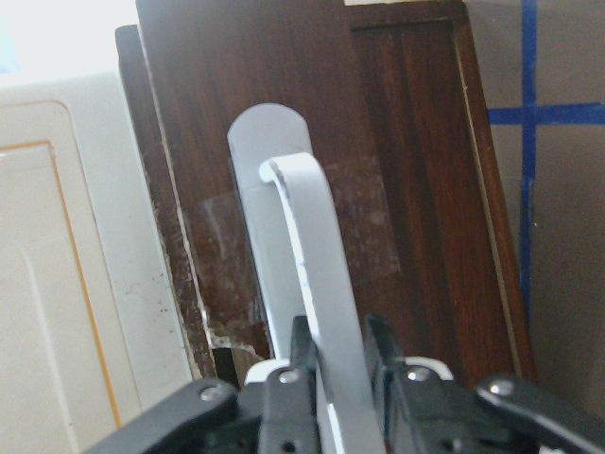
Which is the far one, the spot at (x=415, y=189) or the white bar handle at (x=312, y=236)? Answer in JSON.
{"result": "spot at (x=415, y=189)"}

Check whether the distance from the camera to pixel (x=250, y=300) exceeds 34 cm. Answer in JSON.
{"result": false}

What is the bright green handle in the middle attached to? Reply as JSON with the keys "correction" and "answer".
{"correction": "The handle is white, not bright green.", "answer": "It is attached to a dark brown wood-look panel."}

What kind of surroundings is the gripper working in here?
It is up close to a dark brown wood-look panel, with a cream panelled piece on the left and a brownish surface with blue tape lines on the right.

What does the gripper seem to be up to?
It seems to be reaching for or grasping the handle, perhaps to pull open what it's attached to.

